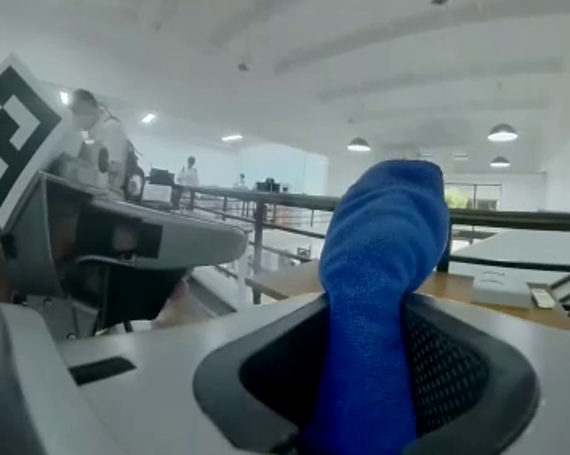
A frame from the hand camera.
The depth at the point at x=433, y=58 is two hundred eighty-two centimetres.
The point at x=455, y=85 and the point at x=381, y=218 sit about five hundred fourteen centimetres from each other.
For the point at x=503, y=130 versus the point at x=353, y=277, the deeper object is the point at x=503, y=130.
Measured from the camera, the point at x=455, y=85 is three hundred twenty-six centimetres away.
The depth of the point at x=180, y=64 exceeds that of the point at x=309, y=7 by one hundred fifty-three centimetres.
The image puts the point at x=381, y=218 at a depth of ten centimetres.
